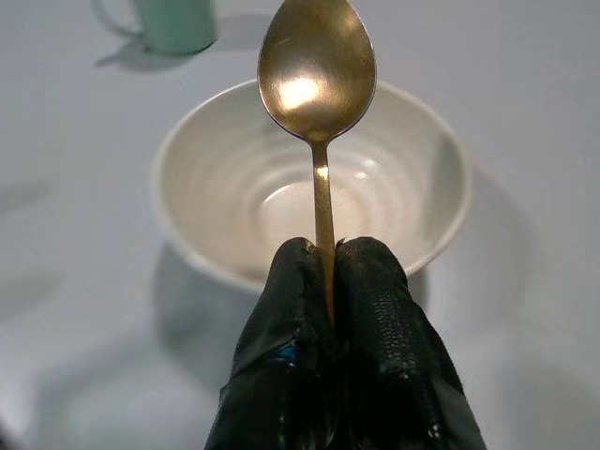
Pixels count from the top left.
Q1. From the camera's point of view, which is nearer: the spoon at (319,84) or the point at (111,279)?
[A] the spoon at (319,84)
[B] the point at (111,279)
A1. A

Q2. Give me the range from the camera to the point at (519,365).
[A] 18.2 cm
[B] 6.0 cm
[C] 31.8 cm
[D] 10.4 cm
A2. A

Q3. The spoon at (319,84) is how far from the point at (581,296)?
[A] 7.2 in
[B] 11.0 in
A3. A

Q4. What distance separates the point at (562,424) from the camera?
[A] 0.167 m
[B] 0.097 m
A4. A

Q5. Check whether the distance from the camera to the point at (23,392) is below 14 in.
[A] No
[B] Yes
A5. B

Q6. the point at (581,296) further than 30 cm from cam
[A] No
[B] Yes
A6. A

